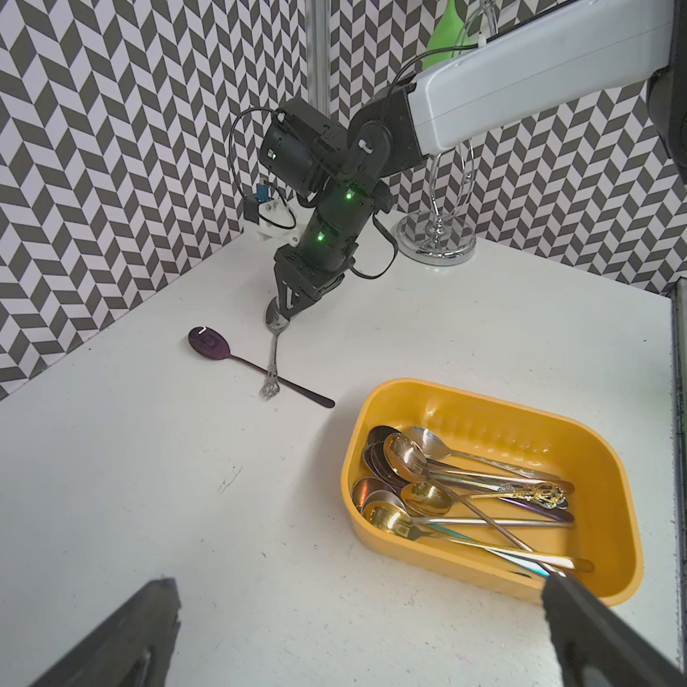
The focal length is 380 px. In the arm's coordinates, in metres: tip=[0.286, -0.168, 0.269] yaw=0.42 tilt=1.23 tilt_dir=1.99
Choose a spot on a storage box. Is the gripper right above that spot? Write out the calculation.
Storage box: at (520, 435)
Going straight down, the gripper lands: below the image
Gap right in the image: about 0.201 m
Gap up in the image: about 0.200 m
Image right, in the arm's axes = (cos(yaw), sin(yaw)) = (cos(0.42), sin(0.42)) = (0.913, 0.408)
Image up, in the arm's axes = (-sin(yaw), cos(yaw)) = (-0.408, 0.913)
Move = gap right * image right + gap up * image up = 0.201 * (0.913, 0.408) + 0.200 * (-0.408, 0.913) = (0.102, 0.265) m
Target = tip + move = (0.286, -0.168) + (0.102, 0.265) = (0.388, 0.097) m
Length of the move = sqrt(0.102^2 + 0.265^2) = 0.284 m
Lined up (within 0.02 m)? 0.284 >= 0.02, so no
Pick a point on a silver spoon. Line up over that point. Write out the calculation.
Silver spoon: at (420, 435)
Going straight down, the gripper lands: below the image
Gap right in the image: about 0.096 m
Gap up in the image: about 0.199 m
Image right, in the arm's axes = (cos(yaw), sin(yaw)) = (cos(0.42), sin(0.42)) = (0.913, 0.408)
Image up, in the arm's axes = (-sin(yaw), cos(yaw)) = (-0.408, 0.913)
Move = gap right * image right + gap up * image up = 0.096 * (0.913, 0.408) + 0.199 * (-0.408, 0.913) = (0.006, 0.221) m
Target = tip + move = (0.286, -0.168) + (0.006, 0.221) = (0.292, 0.053) m
Length of the move = sqrt(0.006^2 + 0.221^2) = 0.221 m
Lined up to begin with (within 0.02 m)? 0.221 >= 0.02, so no
